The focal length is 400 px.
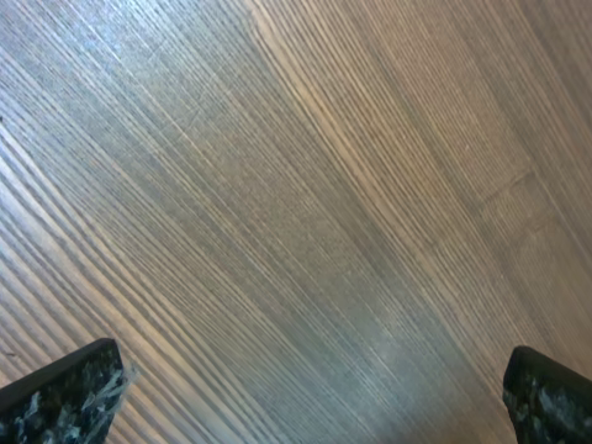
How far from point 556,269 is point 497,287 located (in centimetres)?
4.6

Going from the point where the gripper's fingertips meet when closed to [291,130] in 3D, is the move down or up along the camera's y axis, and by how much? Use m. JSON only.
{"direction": "up", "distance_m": 0.084}

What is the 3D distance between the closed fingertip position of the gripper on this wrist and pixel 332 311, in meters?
0.147

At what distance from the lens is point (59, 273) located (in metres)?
0.212

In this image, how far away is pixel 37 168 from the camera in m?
0.202

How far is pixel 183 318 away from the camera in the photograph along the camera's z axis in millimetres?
226

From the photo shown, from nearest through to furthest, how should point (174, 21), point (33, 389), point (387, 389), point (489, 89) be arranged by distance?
point (33, 389)
point (174, 21)
point (489, 89)
point (387, 389)

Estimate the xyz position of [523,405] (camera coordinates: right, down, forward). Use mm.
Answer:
(50, 41, 85)

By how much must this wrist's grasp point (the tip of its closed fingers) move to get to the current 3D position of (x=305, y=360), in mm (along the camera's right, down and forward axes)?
(1, 50, 147)

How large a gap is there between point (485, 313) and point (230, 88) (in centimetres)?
21.1

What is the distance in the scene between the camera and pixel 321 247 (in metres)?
0.231

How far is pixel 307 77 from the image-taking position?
214mm

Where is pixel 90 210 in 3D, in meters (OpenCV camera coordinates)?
(-0.104, -0.006, 0.208)

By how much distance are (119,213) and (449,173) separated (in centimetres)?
18.7

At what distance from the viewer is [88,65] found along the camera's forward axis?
197 millimetres

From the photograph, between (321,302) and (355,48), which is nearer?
(355,48)

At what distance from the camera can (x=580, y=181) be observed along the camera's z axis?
0.252 m

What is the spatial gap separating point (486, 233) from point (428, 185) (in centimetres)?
5.2

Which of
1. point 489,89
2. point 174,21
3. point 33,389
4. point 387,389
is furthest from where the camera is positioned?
point 387,389

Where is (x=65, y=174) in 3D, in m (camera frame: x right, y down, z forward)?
(-0.114, -0.024, 0.204)

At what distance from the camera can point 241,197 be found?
21.9 cm

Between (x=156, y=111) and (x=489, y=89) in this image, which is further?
(x=489, y=89)

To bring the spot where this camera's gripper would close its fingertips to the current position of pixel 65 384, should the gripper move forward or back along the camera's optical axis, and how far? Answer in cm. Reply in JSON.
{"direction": "back", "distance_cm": 1.8}

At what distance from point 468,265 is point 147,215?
0.633ft

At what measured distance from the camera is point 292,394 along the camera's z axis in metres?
0.244

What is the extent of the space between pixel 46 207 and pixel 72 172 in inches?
0.87

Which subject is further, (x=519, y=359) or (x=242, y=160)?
(x=242, y=160)
